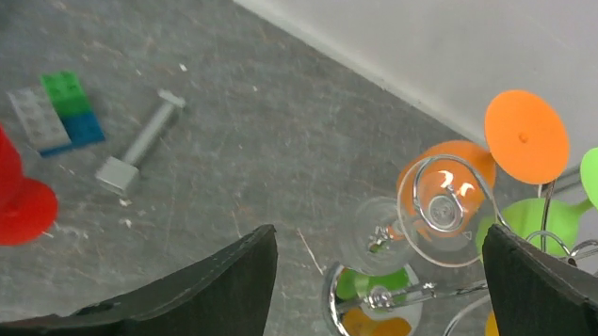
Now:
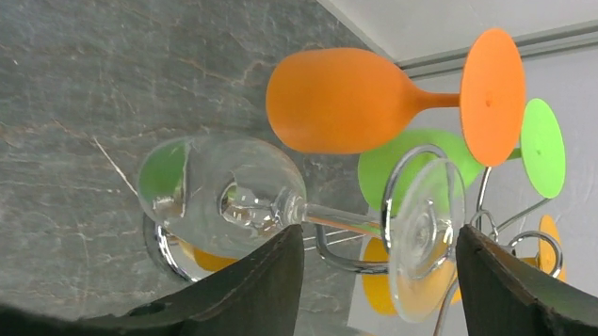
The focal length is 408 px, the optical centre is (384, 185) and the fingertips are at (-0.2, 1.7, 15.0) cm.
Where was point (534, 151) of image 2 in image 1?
out of view
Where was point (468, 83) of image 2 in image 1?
[495, 126]
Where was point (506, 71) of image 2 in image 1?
[539, 116]
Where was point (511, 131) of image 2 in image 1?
[555, 159]
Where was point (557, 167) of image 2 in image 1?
out of view
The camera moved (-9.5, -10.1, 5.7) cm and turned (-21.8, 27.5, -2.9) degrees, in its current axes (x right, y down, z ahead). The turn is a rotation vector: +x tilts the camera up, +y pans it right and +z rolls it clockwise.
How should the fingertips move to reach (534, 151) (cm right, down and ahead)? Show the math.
Same point in image 1: out of view, so can't triangulate
Depth ≈ 29.3 cm
Right of the camera = (x - centre x) * depth / focal length = (534 - 384) * 29.3 / 408 = 10.8 cm
Down from the camera = (y - centre y) * depth / focal length = (151 - 185) * 29.3 / 408 = -2.4 cm
Offset = (right, down, depth) - fingertips = (10.8, -2.4, 29.3) - (-0.2, 1.7, 15.0) = (11.0, -4.1, 14.3) cm
Between the fingers? no
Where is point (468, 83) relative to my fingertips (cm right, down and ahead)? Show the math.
Same point in image 1: (495, 126)
Lens distortion: small
Without the rotation = (495, 126) rotated by (21.8, -27.5, 2.9) degrees = (302, -50)
Shift in x = 302 - 468 = -166 px
Pixels from centre = 302 - 384 = -82 px
Depth = (focal length * move right - pixels from centre * move ahead) / shift = (408 * (-9.5) - (-82) * 5.7) / (-166) = (-3876 - (-467.4)) / (-166) = -3408.6 / (-166) = 20.5 cm
Right of the camera = (x - centre x) * depth / focal length = (468 - 384) * 20.5 / 408 = 4.2 cm
Down from the camera = (y - centre y) * depth / focal length = (83 - 185) * 20.5 / 408 = -5.1 cm
Offset = (right, down, depth) - fingertips = (4.2, -5.1, 20.5) - (-0.2, 1.7, 15.0) = (4.4, -6.8, 5.5) cm
Between the fingers? no
